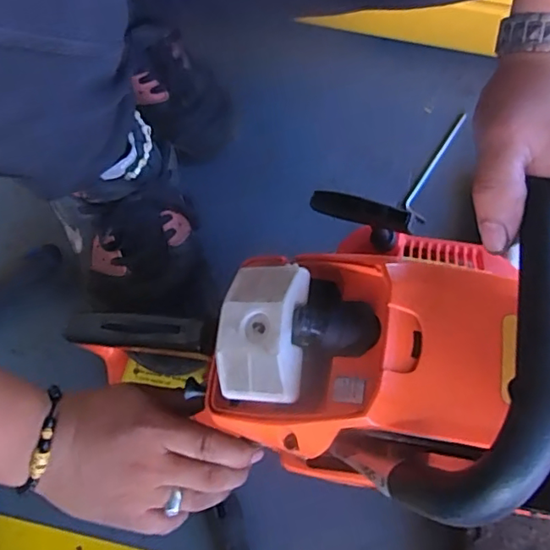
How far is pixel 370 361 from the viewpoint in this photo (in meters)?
0.312

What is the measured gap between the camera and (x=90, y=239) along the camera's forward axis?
0.486m

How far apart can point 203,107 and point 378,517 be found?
1.339 ft

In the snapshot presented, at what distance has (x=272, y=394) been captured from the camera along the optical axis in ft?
1.075

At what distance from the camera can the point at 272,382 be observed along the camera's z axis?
1.076 ft

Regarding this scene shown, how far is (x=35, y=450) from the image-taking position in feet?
1.216

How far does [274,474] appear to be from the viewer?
1.580 ft

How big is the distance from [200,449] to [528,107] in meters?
0.286

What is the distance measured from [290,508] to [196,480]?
13.3 centimetres

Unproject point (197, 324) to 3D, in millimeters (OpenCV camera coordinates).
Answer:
(-55, 34, 404)

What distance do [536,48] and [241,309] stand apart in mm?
221

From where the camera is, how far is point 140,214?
466 mm

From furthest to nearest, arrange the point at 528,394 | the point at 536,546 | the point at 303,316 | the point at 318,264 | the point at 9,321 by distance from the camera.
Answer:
the point at 9,321, the point at 536,546, the point at 318,264, the point at 303,316, the point at 528,394

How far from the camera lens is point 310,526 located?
47.3cm

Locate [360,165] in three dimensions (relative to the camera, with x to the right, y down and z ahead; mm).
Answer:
(94, -122, 588)

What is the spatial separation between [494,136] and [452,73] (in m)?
0.410

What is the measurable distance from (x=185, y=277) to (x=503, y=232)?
11.23 inches

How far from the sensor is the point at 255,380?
0.334 meters

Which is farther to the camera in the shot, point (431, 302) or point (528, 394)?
point (431, 302)

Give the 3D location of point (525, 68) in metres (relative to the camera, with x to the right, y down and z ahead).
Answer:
(0.128, -0.106, 0.265)

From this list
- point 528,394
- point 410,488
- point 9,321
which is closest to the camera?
point 528,394

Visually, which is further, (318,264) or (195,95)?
(195,95)

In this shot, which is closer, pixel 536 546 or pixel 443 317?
pixel 443 317
